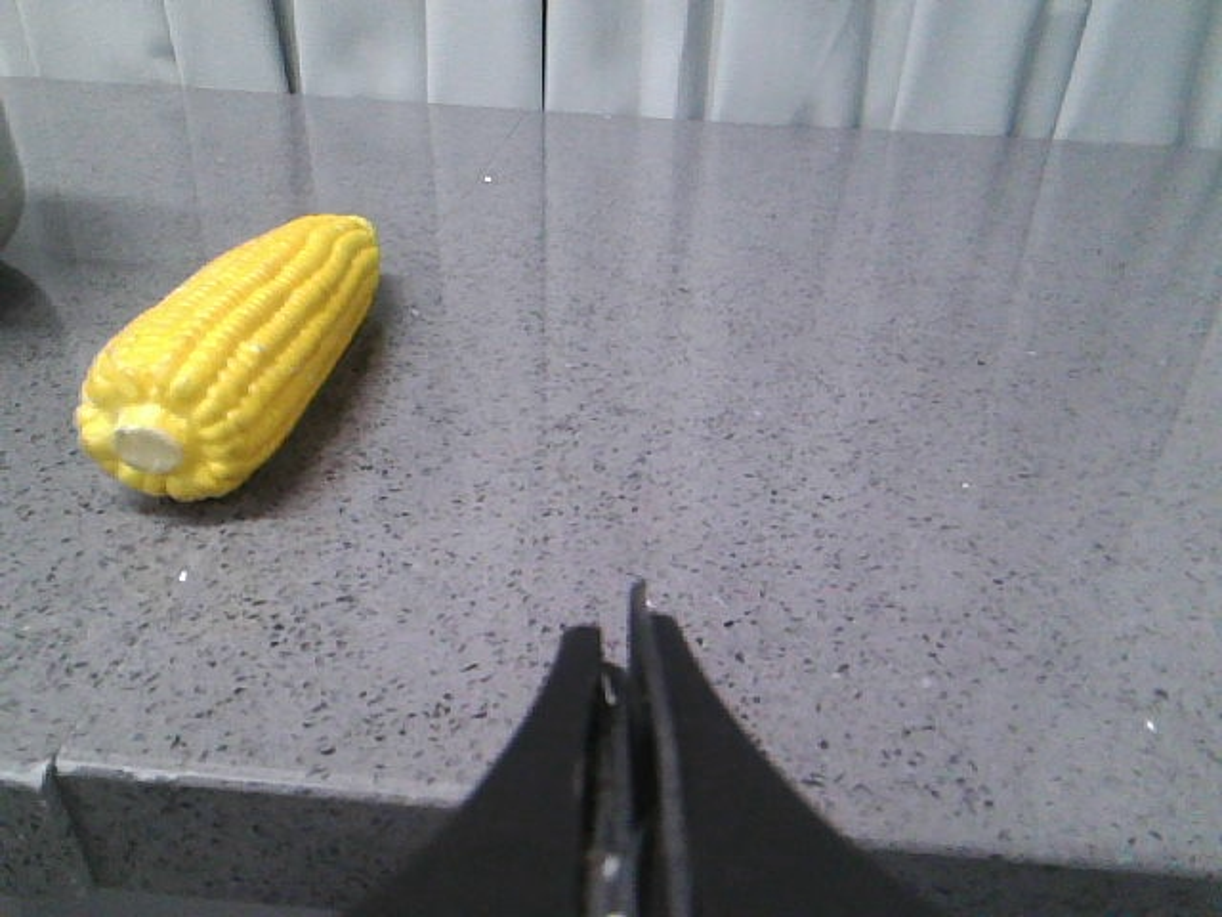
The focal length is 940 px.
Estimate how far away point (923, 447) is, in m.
0.306
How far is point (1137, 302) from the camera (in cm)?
42.8
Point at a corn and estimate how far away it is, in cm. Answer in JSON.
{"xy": [201, 386], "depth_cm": 24.1}
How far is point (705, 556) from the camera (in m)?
0.251
